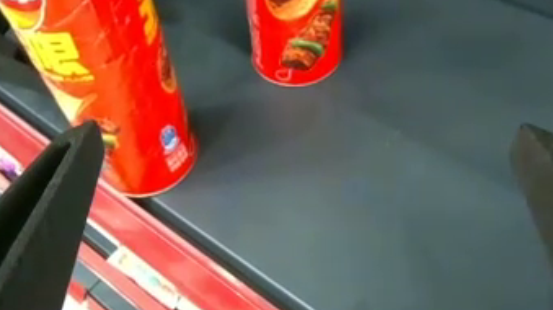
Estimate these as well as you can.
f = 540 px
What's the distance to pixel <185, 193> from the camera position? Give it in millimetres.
331 millimetres
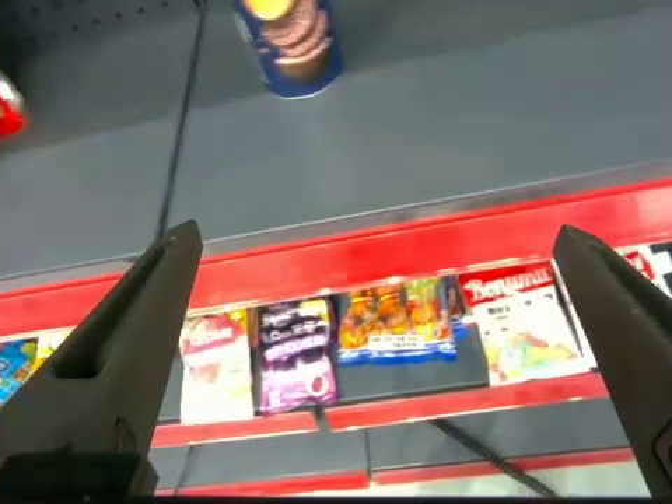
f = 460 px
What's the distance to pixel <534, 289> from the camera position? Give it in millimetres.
594 millimetres
